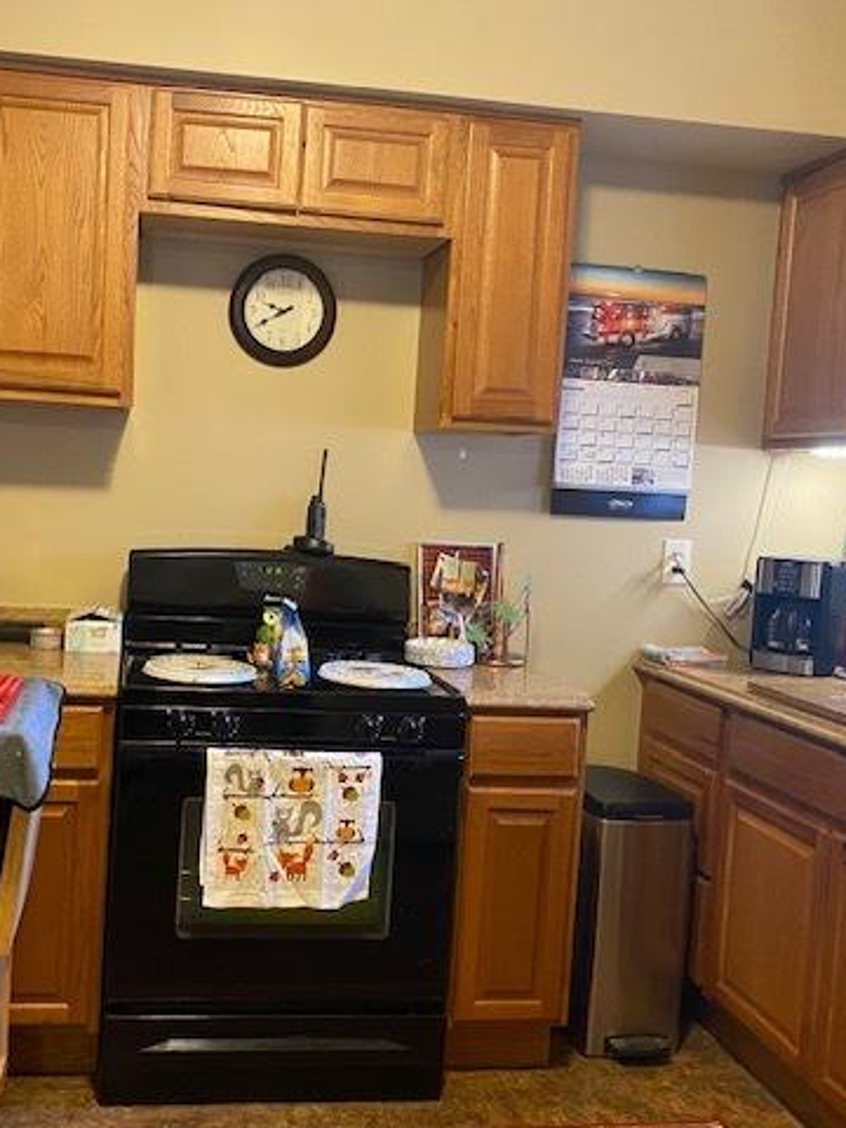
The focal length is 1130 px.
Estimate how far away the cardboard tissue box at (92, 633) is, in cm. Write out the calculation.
Edges: (63, 630), (121, 630)
True size: about 13.7 cm
Size in the image = 121 - 63 = 58 px
Depth = focal length * true size / size in the image = 1130 * 13.7 / 58 = 266.9 cm
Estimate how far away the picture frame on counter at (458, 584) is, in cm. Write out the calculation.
Edges: (458, 542), (458, 636)
True size: about 25.3 cm
Size in the image = 636 - 542 = 94 px
Depth = focal length * true size / size in the image = 1130 * 25.3 / 94 = 304.1 cm
